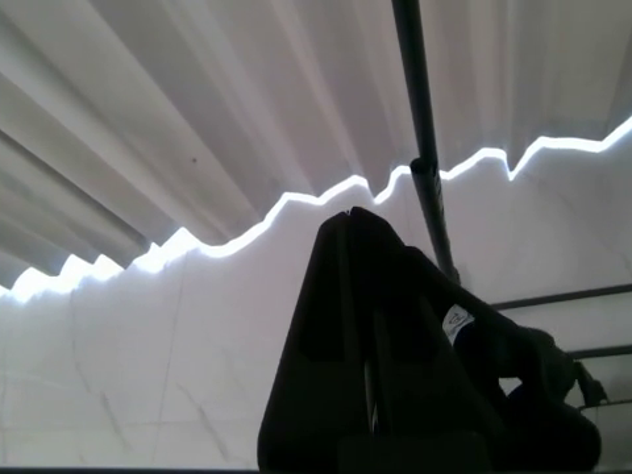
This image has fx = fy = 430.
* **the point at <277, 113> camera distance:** 1.15 meters
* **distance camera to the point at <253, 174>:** 1.35 meters
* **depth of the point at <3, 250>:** 1.46 meters
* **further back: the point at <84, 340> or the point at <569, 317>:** the point at <84, 340>
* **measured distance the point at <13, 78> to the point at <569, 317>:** 1.37 meters
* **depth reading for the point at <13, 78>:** 0.89 meters
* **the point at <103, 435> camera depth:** 1.28 meters
